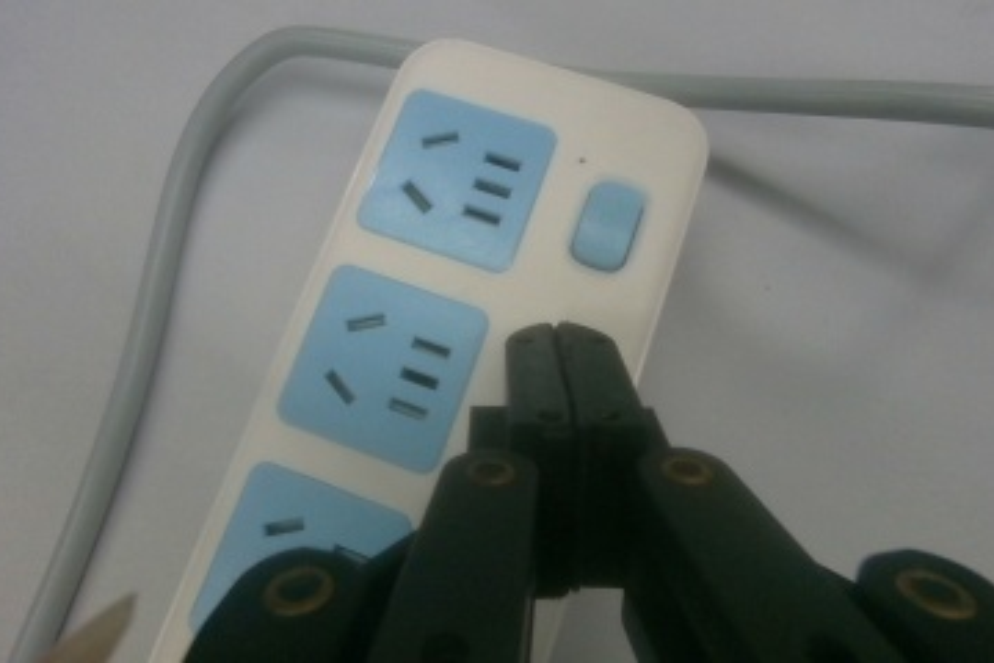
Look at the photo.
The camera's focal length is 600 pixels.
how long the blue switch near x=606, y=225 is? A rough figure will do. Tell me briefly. 2 cm end to end.
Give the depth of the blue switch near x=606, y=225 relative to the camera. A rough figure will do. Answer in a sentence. It's roughly 12 cm from the lens.
